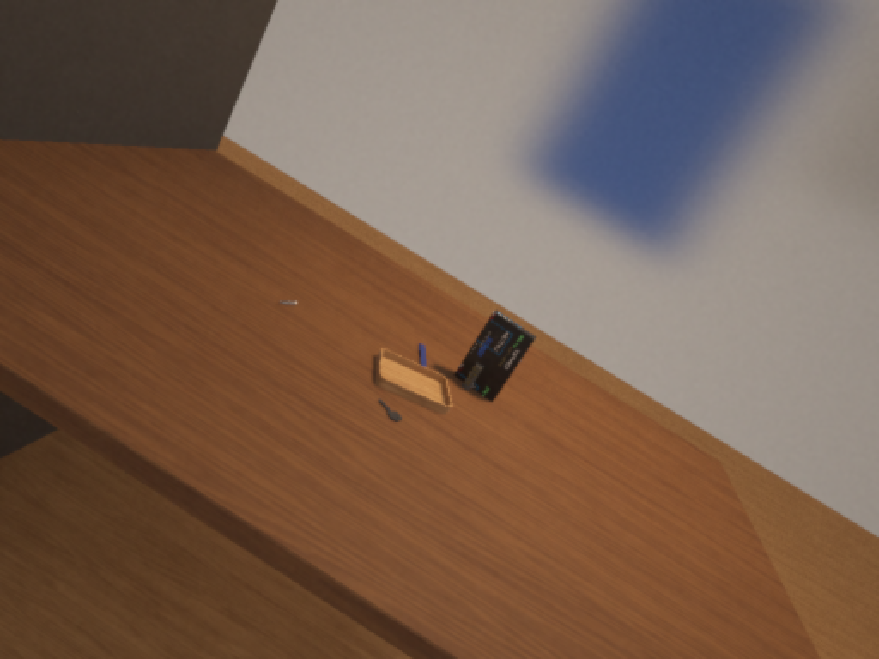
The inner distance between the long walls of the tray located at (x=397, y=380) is 104 mm.
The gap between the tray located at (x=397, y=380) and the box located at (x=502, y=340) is 69 mm.
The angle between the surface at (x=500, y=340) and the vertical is 0°.
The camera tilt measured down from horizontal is 19°.
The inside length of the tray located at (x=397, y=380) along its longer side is 127 mm.
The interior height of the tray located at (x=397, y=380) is 14 mm.
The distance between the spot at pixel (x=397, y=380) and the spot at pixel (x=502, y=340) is 220 mm.
